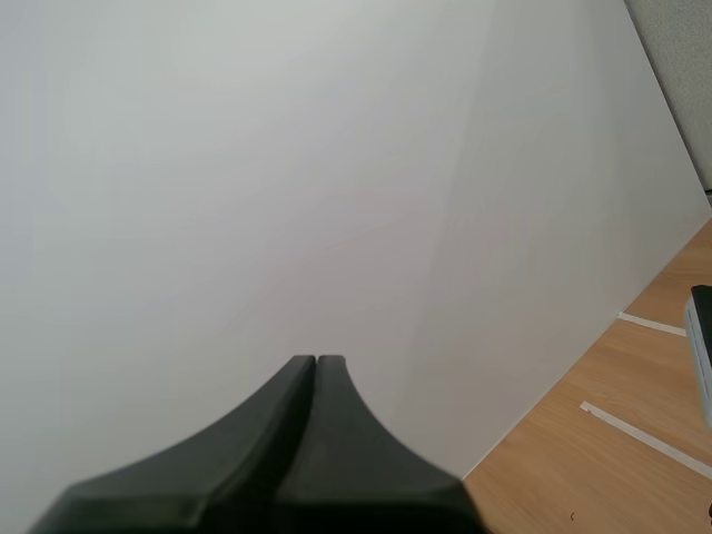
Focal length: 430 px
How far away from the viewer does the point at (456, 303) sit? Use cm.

~56.9 cm

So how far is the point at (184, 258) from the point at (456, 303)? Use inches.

~13.2 in

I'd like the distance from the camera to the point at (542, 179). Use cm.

~58.6 cm

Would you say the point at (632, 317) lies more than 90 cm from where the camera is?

no

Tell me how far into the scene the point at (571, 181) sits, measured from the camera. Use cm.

~60.4 cm

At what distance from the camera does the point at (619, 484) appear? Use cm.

~48.9 cm

